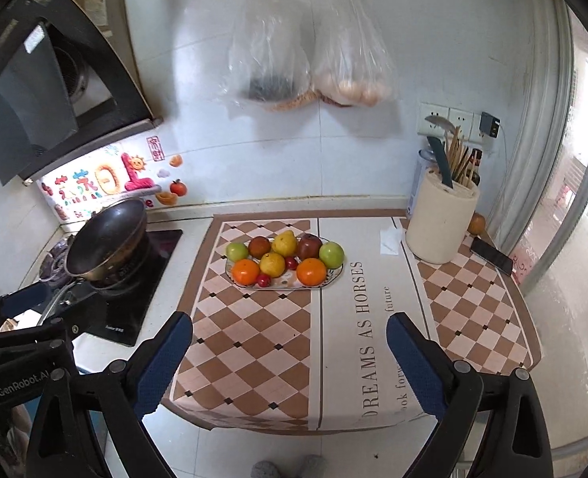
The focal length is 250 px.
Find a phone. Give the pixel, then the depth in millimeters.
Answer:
(493, 258), 534 millimeters

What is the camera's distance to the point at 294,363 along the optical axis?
42.1 cm

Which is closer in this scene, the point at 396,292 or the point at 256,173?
the point at 396,292

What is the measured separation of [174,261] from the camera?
637 mm

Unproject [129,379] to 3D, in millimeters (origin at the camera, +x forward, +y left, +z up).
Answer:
(61, 57, -49)

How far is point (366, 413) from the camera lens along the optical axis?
33.6cm

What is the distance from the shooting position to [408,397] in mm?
342

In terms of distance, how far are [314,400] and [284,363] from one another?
0.310ft

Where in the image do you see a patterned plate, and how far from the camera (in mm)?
(331, 275), 547 mm

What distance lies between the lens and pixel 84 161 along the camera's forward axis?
0.606 meters

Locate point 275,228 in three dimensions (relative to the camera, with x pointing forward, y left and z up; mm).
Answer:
(703, 52, 31)

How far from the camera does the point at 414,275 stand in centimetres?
54.2

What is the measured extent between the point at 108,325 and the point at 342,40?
2.770ft

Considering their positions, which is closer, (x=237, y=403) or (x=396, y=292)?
(x=237, y=403)

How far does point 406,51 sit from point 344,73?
207 mm

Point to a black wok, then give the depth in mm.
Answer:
[105, 241], 612 mm

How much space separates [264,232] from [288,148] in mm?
243

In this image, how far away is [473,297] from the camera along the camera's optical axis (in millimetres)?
470

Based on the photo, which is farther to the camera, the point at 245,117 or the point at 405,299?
the point at 245,117

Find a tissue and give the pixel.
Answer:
[390, 241]

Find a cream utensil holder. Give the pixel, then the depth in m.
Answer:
[442,221], 0.480 m

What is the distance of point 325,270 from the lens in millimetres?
522
